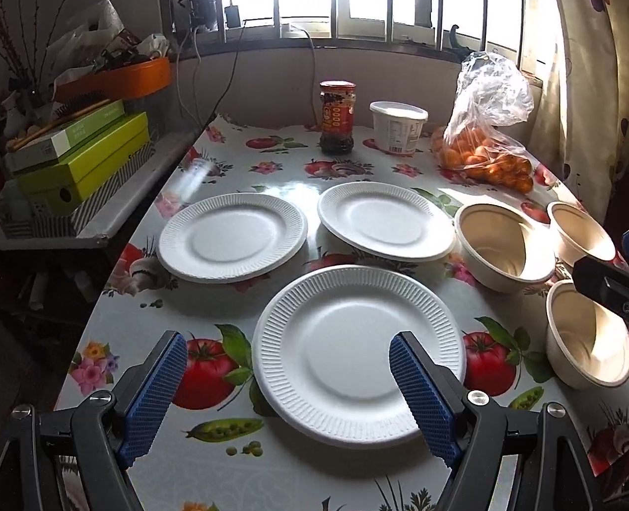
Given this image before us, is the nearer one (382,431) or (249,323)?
(382,431)

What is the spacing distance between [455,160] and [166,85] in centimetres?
67.2

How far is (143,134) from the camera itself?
1.778 feet

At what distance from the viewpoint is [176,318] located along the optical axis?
263 millimetres

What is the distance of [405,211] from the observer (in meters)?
0.402

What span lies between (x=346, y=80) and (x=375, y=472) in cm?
77.8

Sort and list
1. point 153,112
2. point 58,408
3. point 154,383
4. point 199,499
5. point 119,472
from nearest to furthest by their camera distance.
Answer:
point 119,472 → point 154,383 → point 199,499 → point 58,408 → point 153,112

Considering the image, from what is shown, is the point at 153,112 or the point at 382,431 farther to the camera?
the point at 153,112

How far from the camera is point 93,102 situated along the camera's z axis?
43.5 cm

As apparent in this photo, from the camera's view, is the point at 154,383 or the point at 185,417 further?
the point at 185,417

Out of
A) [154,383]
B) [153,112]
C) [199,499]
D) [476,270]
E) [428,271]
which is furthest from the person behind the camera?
[153,112]

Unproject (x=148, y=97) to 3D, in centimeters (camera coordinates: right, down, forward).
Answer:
(-37.6, -36.9, 56.1)

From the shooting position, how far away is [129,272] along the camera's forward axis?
0.296 m

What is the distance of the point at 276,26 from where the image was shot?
1.953 ft

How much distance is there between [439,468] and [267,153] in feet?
1.831

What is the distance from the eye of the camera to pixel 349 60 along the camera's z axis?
0.647 metres

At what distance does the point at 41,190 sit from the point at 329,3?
0.746 meters

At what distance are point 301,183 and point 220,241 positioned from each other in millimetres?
175

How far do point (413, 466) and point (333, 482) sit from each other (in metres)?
0.056

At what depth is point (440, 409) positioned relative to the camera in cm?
7.3

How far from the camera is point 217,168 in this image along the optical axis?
1.656 feet

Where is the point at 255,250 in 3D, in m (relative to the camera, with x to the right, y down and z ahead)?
(-0.065, -0.005, 0.331)

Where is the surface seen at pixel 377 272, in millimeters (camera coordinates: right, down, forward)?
(62, 17, 296)
